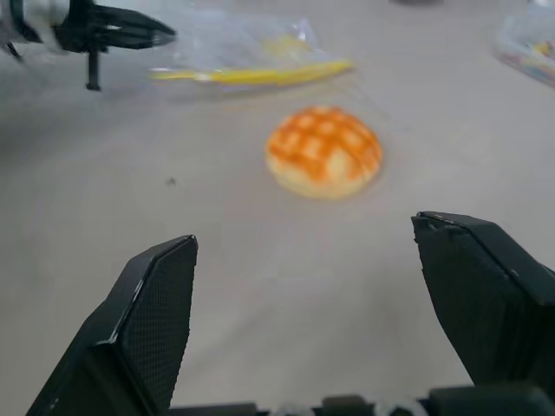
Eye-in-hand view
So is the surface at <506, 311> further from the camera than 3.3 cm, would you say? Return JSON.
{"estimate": true}

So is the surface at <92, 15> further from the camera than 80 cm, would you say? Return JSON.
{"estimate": false}

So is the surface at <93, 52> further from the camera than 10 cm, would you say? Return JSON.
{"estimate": true}

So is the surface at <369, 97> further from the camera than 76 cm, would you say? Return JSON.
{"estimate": false}

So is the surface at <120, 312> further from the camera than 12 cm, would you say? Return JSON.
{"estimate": false}

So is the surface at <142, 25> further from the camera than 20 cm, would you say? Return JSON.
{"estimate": true}

